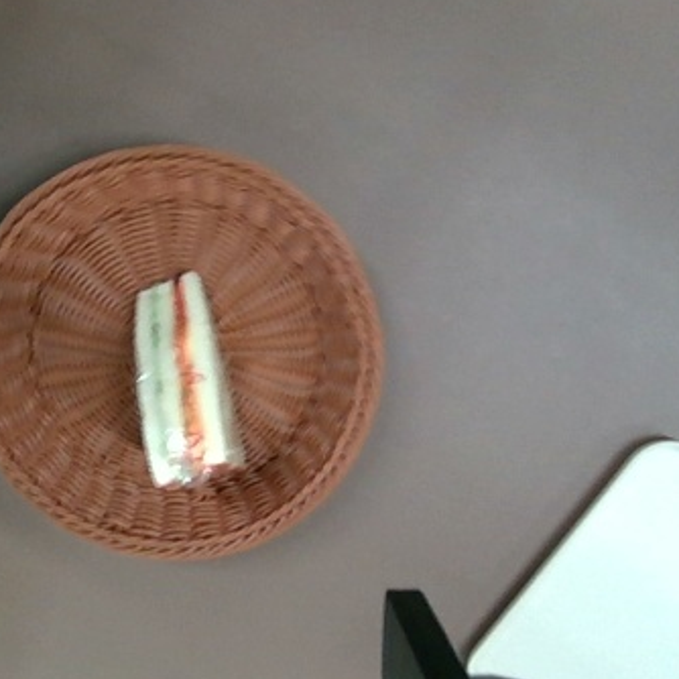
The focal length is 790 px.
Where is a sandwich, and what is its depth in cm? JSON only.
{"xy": [181, 385], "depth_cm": 50.7}
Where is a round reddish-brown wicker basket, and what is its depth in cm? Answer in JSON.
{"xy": [37, 249], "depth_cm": 55.5}
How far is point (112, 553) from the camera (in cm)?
63.1
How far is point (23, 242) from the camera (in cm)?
54.3
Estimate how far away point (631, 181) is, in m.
0.569
